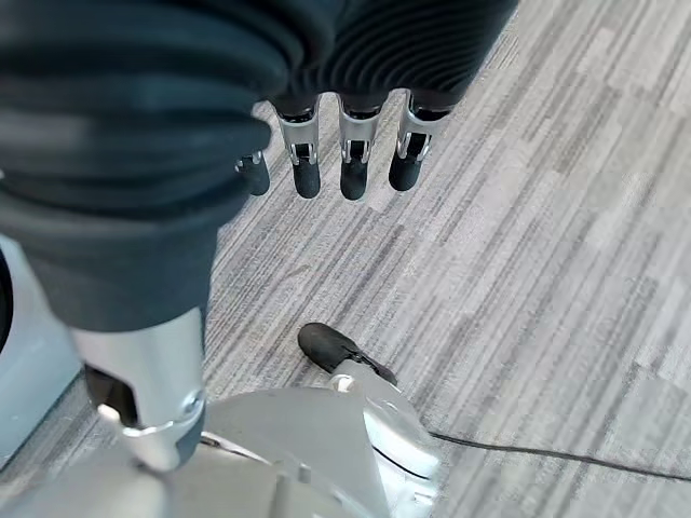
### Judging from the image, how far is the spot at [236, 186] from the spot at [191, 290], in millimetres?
20

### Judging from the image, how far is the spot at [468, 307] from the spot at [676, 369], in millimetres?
355

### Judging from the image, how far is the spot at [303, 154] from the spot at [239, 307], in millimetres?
472

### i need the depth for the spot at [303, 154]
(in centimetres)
16.5

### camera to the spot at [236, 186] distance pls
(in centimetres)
6.1

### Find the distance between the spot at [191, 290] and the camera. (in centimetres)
6.1

